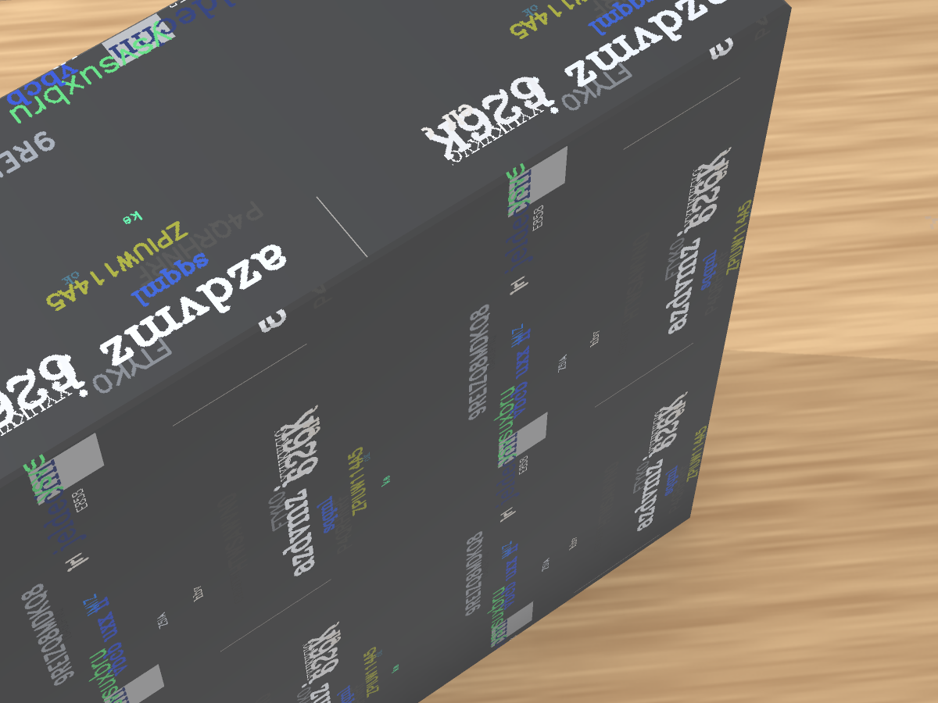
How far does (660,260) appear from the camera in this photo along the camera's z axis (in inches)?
16.81

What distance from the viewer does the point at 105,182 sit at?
36.5 centimetres

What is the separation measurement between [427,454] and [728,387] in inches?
6.14

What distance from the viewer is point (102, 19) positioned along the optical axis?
0.62m

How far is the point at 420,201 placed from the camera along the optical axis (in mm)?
364

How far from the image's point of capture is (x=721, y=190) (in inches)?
16.57

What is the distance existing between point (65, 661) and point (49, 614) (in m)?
0.02

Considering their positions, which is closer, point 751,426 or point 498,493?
point 498,493

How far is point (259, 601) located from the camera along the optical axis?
0.43 m

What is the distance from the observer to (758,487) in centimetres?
55.2

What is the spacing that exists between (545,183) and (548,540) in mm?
140

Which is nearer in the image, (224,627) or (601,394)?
(224,627)

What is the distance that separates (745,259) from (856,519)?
0.07 metres

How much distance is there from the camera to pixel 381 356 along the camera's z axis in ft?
1.26

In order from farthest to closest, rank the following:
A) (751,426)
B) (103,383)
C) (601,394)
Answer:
(751,426) → (601,394) → (103,383)

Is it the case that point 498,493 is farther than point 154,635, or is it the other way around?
point 498,493

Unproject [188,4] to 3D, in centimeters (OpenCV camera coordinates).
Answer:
(-4.5, -5.6, 38.3)

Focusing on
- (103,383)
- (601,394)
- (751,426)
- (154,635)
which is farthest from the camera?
(751,426)

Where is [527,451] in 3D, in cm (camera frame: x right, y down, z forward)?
(1.1, 1.9, 45.5)

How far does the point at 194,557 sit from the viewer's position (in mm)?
397

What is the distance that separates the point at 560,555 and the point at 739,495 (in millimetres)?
60

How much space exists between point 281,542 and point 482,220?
0.253ft

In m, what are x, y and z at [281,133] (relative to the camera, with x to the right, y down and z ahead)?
(-0.029, -0.034, 0.370)
